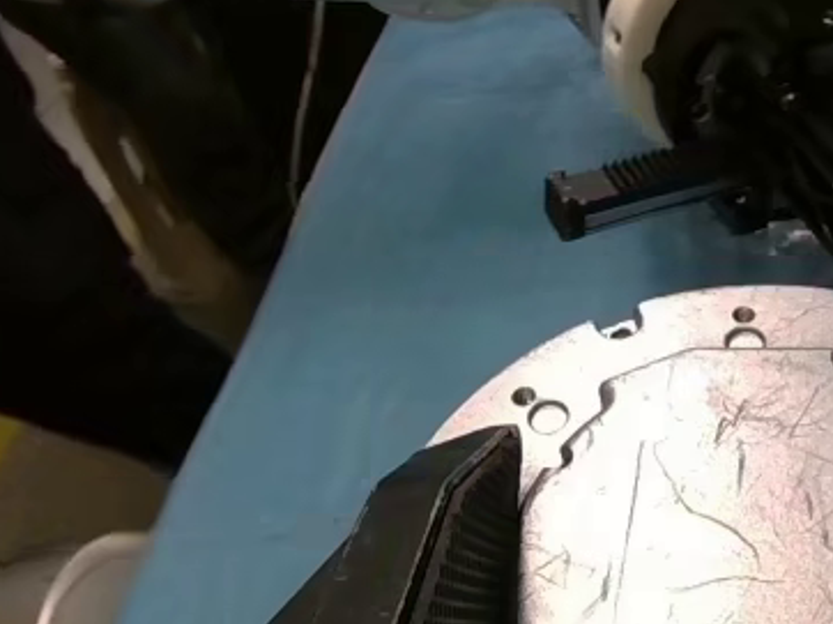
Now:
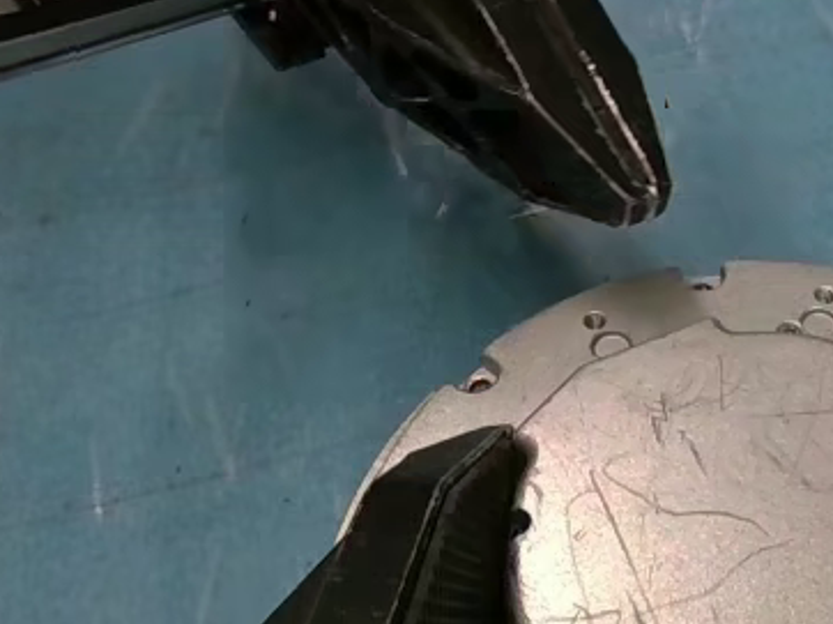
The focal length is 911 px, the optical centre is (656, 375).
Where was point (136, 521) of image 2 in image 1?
hidden
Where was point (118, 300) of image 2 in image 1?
[458, 371]
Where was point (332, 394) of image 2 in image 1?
hidden
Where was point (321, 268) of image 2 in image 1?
hidden
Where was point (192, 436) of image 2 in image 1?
hidden
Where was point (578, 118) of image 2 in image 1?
moved
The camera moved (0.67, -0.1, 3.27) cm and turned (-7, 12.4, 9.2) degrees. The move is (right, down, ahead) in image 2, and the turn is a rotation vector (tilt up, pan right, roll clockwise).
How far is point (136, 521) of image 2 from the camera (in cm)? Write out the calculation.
In image 1: hidden, so can't triangulate
Depth ≈ 14.4 cm
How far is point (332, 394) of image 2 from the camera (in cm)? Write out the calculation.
In image 1: hidden, so can't triangulate
Depth ≈ 15.6 cm
